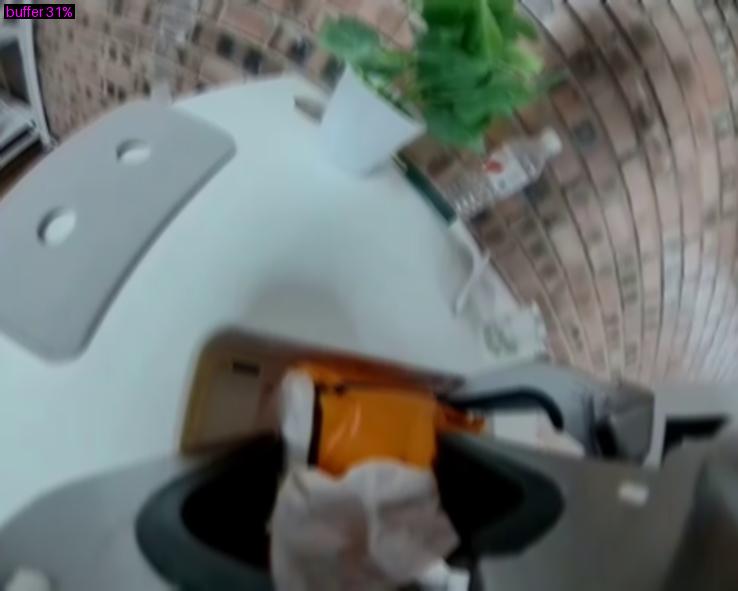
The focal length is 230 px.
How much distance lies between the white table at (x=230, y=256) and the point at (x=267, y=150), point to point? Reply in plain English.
Straight-line distance, the white table at (x=230, y=256) to the point at (x=267, y=150): 12.8cm.

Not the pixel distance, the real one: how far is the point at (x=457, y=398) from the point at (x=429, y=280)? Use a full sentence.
From the point at (x=457, y=398) to the point at (x=429, y=280) it is 16.2cm.

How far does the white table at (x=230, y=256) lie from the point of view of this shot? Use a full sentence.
The white table at (x=230, y=256) lies at roughly 12.6cm from the camera.

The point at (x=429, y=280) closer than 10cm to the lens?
no

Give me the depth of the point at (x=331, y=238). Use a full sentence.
The distance between the camera and the point at (x=331, y=238) comes out to 19.8cm.

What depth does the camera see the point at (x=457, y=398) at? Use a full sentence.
From the lens, the point at (x=457, y=398) is about 13.8cm away.

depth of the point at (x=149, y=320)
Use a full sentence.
Along the camera's viewing axis, the point at (x=149, y=320) is 8.3cm out.

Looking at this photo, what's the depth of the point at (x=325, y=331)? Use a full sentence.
The image puts the point at (x=325, y=331) at a depth of 15.8cm.

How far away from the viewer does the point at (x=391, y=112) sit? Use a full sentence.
The point at (x=391, y=112) is at a depth of 20.0cm.

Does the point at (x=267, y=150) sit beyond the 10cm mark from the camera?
yes

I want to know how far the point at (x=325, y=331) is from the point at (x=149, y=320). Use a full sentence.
In the real scene, the point at (x=325, y=331) and the point at (x=149, y=320) are separated by 10.8cm, point to point.

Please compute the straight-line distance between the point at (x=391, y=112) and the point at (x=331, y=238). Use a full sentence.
The distance of the point at (x=391, y=112) from the point at (x=331, y=238) is about 14.1cm.

